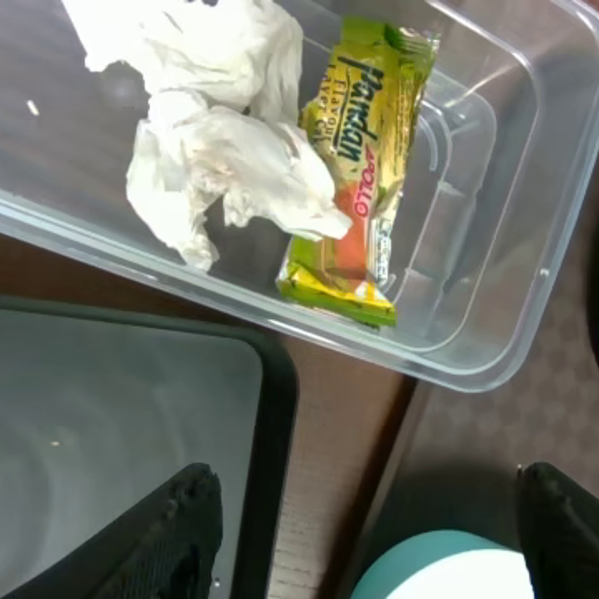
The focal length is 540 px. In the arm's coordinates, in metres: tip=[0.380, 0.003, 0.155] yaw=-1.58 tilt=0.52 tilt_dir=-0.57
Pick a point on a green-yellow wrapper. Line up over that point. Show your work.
Green-yellow wrapper: pixel (358, 118)
Where the gripper would land: (258, 366)
Error right in the picture ≈ 0.038 m
Error up in the picture ≈ 0.108 m
Picture right, in the arm's axes = (cos(yaw), sin(yaw)) = (cos(-1.58), sin(-1.58)) = (-0.009, -1.000)
Picture up, in the arm's axes = (-sin(yaw), cos(yaw)) = (1.000, -0.009)
Move = error right * picture right + error up * picture up = 0.038 * (-0.009, -1.000) + 0.108 * (1.000, -0.009) = (0.108, -0.039) m
Goal = tip + move = (0.380, 0.003) + (0.108, -0.039) = (0.488, -0.036) m
Length of the move = sqrt(0.108^2 + (-0.039)^2) = 0.115 m
Lined up already (within 0.02 m)? 0.115 >= 0.02, so no
